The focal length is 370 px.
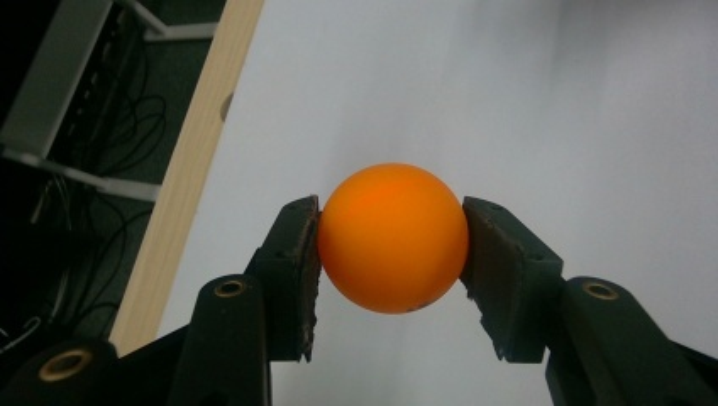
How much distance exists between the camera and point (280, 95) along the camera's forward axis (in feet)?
1.45

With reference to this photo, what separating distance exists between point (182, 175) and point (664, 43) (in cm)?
53.6

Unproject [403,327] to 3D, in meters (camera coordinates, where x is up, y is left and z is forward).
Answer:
(-0.108, -0.039, 0.319)

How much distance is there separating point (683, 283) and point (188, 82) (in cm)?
171.6

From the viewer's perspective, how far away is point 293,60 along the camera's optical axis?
0.45m

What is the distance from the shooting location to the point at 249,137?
440 mm

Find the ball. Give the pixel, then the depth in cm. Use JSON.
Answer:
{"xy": [393, 235], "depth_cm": 7.6}

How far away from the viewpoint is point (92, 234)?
148.4cm

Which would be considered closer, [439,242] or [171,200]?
[439,242]

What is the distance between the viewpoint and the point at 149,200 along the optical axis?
1.41 metres

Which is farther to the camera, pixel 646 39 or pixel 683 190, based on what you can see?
pixel 646 39

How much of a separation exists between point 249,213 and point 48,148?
150.3 centimetres

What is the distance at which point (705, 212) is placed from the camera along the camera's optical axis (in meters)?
0.27

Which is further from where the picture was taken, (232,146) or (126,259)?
(126,259)

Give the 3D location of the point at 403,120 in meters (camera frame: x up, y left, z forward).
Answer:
(0.084, -0.045, 0.374)

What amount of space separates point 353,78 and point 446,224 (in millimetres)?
362

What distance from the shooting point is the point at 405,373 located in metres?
0.31

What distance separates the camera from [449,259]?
0.260 feet
